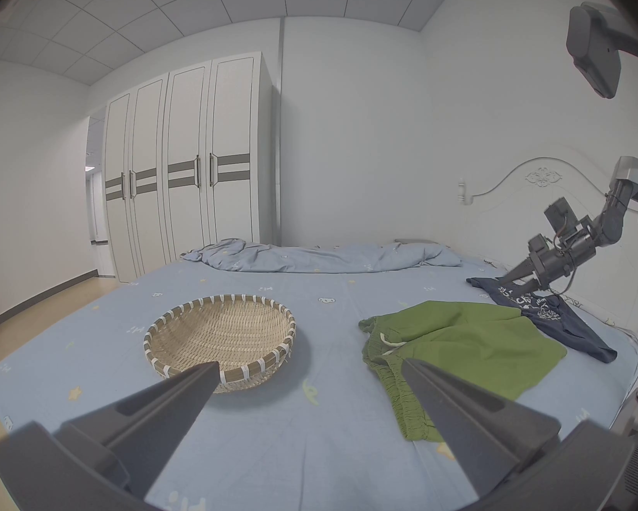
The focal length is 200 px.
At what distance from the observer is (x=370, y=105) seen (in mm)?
1614

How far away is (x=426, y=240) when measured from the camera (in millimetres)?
1882

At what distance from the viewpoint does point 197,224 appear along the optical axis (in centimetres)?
133.2

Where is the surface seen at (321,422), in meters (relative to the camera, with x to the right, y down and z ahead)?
(0.006, 0.231, 0.225)

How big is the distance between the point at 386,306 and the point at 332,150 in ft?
5.246

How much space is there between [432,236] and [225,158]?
77.23 inches

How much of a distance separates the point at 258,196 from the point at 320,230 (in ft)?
2.388

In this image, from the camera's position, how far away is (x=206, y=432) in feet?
0.607

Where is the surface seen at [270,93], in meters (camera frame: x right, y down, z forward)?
(-0.406, -1.417, 1.442)

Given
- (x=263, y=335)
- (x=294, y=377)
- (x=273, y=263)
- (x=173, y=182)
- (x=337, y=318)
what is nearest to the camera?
(x=294, y=377)

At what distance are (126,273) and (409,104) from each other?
3.136 metres

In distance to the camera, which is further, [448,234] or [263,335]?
[448,234]

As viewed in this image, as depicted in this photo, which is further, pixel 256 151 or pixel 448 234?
pixel 448 234

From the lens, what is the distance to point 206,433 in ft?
0.603

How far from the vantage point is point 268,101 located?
1424 mm

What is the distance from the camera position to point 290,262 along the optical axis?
90.9 cm

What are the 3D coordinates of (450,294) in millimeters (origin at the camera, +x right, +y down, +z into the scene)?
(484, 138, 650)

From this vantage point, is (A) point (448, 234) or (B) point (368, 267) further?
(A) point (448, 234)

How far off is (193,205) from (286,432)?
152.2 cm

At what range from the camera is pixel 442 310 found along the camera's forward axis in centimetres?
42.3

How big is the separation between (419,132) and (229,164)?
5.750 feet

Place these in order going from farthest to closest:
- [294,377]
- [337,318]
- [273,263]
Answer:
[273,263] → [337,318] → [294,377]

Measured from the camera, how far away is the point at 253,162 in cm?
126.5
